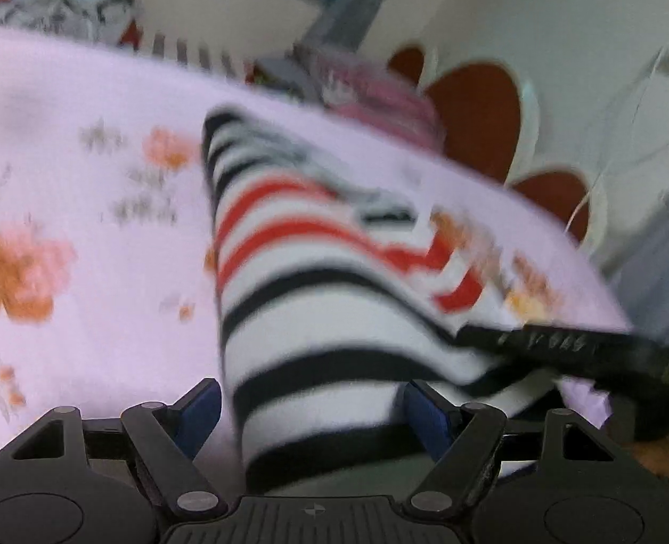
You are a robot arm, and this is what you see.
What's the depth of the spot at x=308, y=514 in this frame? A rough figure will do.
6 cm
Tell me: the spot at x=332, y=7 or the spot at x=184, y=372, which is nearer the camera?
the spot at x=184, y=372
dist the spot at x=184, y=372 to the spot at x=374, y=66? A rough figure will do.
128 cm
How far off is the spot at x=80, y=249 from whoever took this picture? A rough figure will do.
19 cm
Which is further into the scene, the spot at x=374, y=66 or the spot at x=332, y=376?
the spot at x=374, y=66
Say the depth of the spot at x=166, y=476. A rough figure will do.
6 cm
